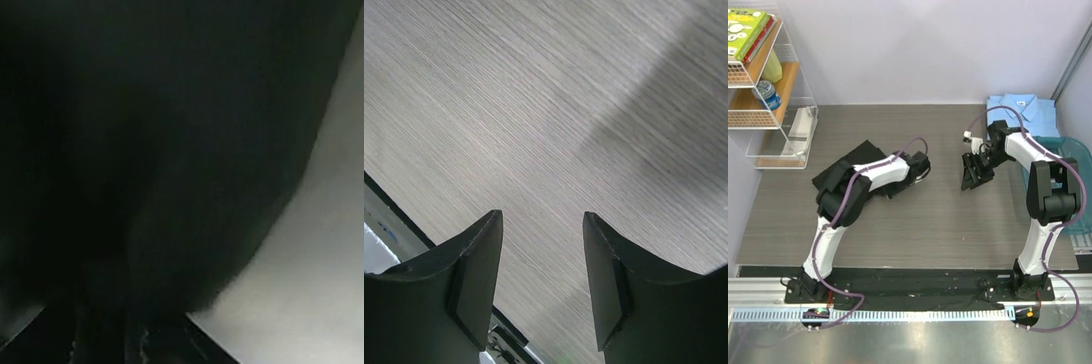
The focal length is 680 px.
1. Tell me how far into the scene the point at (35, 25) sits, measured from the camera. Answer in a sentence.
The depth is 5.1 inches.
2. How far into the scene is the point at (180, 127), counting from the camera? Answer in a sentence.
That's 5.4 inches.
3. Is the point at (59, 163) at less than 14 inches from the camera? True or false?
True.
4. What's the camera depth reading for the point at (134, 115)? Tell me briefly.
5.4 inches.
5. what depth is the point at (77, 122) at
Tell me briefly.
Maybe 5.6 inches.
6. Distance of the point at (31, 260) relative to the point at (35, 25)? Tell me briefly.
Just about 2.1 inches.
